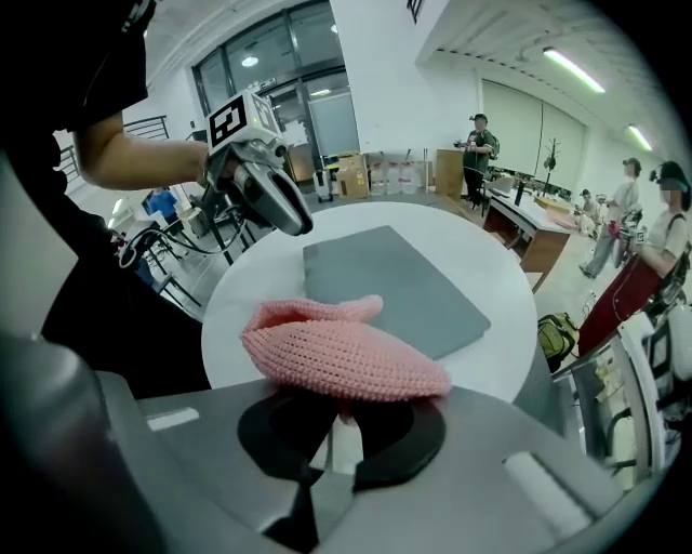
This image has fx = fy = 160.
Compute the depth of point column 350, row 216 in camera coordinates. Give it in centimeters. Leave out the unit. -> 37.2
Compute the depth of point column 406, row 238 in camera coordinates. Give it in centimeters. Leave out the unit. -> 26.6
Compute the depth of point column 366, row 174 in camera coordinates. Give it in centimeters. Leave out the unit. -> 258.7
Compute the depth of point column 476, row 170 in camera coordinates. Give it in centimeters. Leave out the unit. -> 213.5
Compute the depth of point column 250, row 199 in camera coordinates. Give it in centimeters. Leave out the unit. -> 16.4
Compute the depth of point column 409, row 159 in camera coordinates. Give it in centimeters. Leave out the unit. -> 240.4
